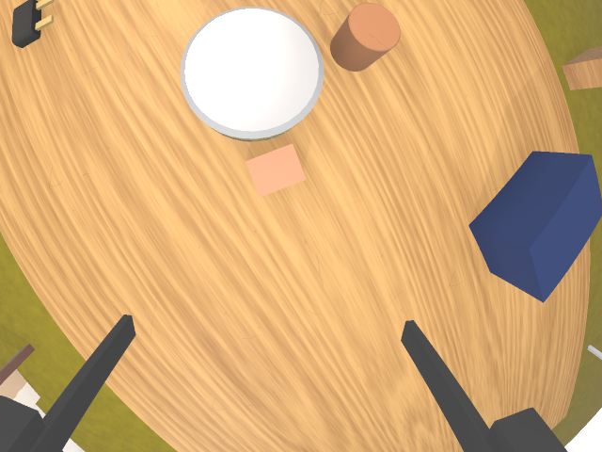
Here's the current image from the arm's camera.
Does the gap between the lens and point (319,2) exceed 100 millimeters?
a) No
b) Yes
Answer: b
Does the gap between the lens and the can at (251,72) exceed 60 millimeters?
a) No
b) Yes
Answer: b
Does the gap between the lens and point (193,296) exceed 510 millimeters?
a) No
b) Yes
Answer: a
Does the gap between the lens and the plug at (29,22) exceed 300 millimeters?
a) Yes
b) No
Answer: b
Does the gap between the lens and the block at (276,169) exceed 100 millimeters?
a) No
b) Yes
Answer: b
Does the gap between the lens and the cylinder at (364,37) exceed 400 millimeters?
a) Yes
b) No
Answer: b
